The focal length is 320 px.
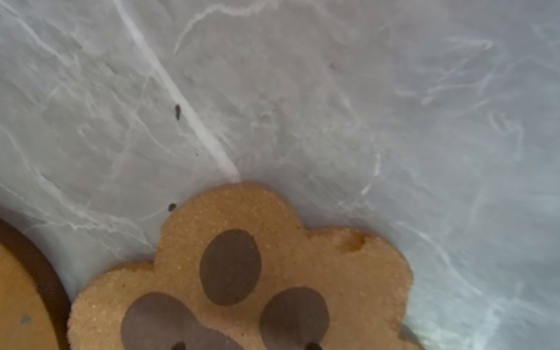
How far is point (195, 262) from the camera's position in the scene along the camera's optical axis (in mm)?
104

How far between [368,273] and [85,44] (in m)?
0.120

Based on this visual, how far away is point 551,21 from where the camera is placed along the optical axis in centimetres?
10.4

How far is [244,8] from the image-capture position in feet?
0.343

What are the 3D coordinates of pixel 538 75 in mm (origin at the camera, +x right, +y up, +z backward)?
(76, 28, -104)

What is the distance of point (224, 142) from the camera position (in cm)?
10.7

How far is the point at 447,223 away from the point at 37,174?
144 millimetres

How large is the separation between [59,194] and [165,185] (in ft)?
0.136

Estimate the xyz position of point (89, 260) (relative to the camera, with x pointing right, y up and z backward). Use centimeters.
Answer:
(-7.2, -3.0, -11.1)

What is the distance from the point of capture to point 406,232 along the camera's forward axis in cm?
10.8

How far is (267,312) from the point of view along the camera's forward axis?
10.4cm

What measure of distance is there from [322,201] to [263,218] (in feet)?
0.068

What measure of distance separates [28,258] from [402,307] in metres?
0.129

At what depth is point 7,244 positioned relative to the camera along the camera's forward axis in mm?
102

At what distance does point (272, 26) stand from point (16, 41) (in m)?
0.093

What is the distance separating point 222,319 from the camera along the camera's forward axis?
4.11 inches

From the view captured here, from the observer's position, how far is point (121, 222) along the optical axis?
11.0 centimetres

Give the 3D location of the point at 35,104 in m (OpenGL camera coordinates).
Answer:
(-0.090, 0.024, -0.108)
